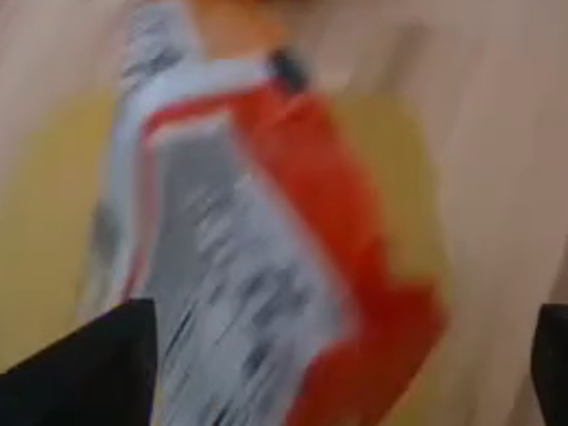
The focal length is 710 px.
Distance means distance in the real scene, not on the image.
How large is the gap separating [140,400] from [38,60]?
0.288 m

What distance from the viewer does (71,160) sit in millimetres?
303

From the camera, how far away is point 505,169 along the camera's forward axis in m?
0.230

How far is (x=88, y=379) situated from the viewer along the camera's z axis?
78 millimetres

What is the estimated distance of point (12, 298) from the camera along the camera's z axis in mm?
279

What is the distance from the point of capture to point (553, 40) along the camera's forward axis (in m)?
0.246

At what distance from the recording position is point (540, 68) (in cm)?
24.3

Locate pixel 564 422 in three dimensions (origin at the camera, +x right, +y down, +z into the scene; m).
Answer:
(0.038, 0.029, 0.095)

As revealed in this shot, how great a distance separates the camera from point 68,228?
0.284 metres

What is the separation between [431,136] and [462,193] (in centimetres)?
2.6

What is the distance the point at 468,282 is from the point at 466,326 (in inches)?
0.55

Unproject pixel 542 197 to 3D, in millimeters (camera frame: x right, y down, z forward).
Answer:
(81, -5, 221)

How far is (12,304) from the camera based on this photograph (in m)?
0.277

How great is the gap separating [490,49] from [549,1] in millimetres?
28

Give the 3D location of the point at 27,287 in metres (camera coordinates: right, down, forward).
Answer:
(-0.101, 0.029, 0.278)

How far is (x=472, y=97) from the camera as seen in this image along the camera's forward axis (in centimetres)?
24.7
